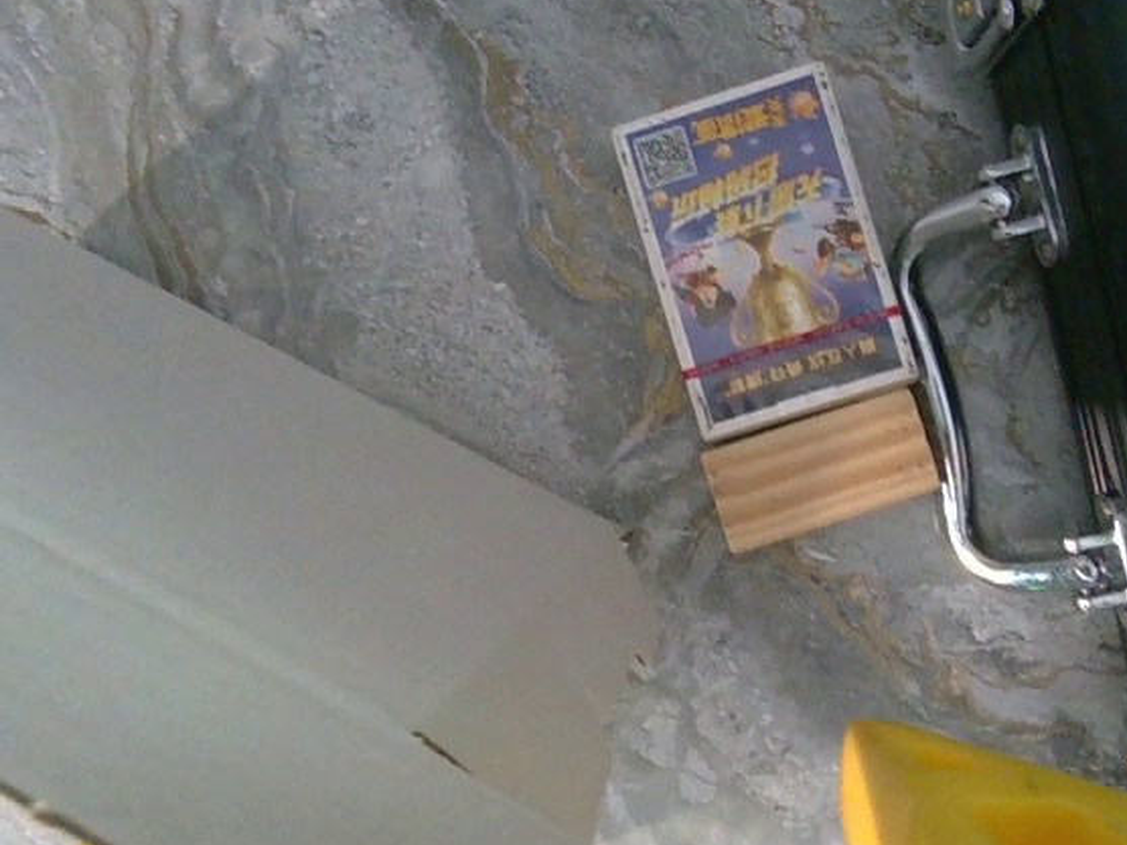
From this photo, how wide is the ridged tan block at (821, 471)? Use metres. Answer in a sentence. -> Width-wise, the ridged tan block at (821, 471) comes in at 0.030 metres.
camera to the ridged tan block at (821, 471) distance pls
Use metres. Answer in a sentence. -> The camera sees the ridged tan block at (821, 471) at a depth of 0.215 metres.
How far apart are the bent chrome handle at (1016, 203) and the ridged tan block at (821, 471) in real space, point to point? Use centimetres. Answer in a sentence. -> The estimated distance from the ridged tan block at (821, 471) to the bent chrome handle at (1016, 203) is 8.2 centimetres.
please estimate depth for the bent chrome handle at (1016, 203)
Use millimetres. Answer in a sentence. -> The range from the camera to the bent chrome handle at (1016, 203) is 194 millimetres.
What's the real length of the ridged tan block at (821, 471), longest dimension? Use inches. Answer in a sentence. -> In the real world, the longest dimension of the ridged tan block at (821, 471) is about 2.3 inches.
